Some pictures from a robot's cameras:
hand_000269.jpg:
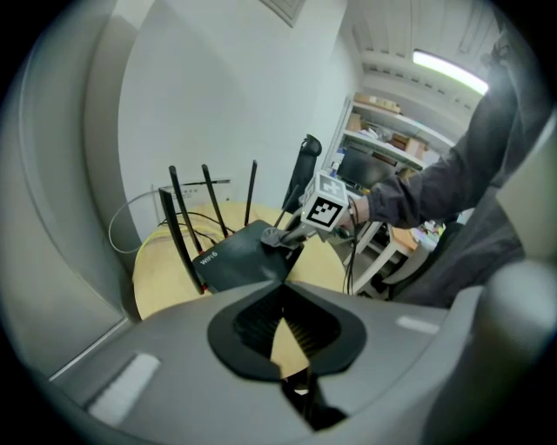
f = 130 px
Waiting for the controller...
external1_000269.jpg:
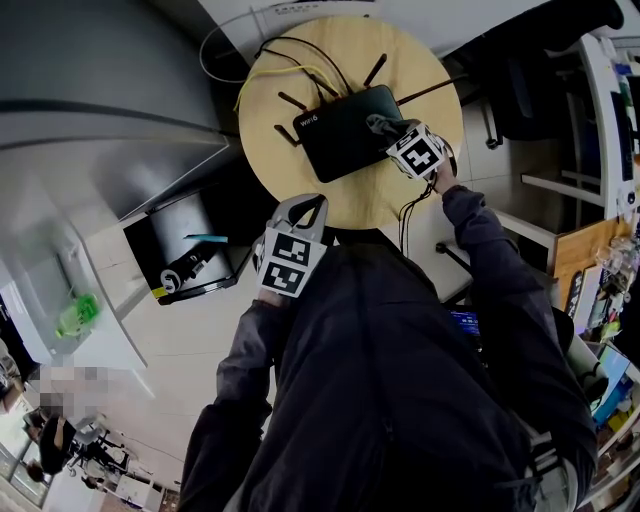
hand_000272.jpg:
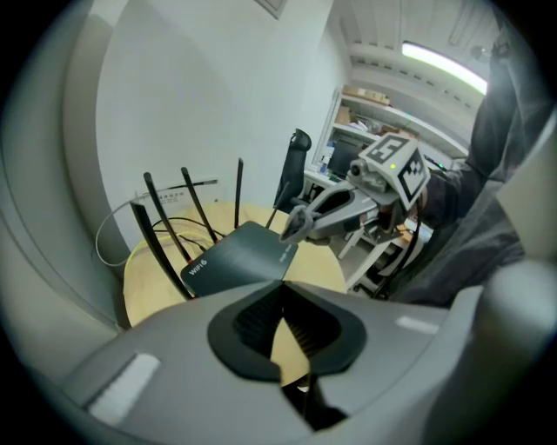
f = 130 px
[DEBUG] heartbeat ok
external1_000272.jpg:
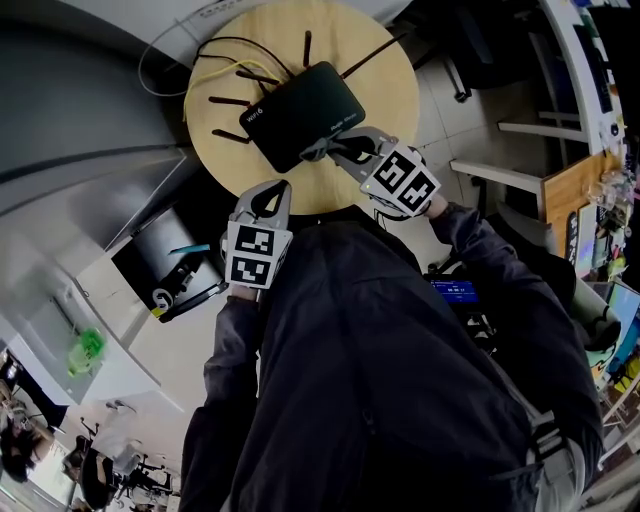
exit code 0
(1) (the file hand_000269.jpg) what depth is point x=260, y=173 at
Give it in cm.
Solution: 68.7
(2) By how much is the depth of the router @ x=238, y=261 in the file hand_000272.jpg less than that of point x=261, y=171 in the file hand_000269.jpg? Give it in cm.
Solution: 41.7
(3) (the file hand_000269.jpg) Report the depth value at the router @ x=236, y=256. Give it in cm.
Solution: 27.5
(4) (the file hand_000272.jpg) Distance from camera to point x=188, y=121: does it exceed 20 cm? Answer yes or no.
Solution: yes
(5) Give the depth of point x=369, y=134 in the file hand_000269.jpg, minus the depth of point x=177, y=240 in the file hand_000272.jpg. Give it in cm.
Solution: 116.7
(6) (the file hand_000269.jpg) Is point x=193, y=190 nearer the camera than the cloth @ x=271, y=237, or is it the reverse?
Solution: cloth @ x=271, y=237
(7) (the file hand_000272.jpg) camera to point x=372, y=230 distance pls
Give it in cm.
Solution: 18.0
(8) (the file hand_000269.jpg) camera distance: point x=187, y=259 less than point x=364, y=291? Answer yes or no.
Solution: yes
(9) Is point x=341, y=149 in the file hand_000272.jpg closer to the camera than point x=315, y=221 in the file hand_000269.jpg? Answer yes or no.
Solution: no
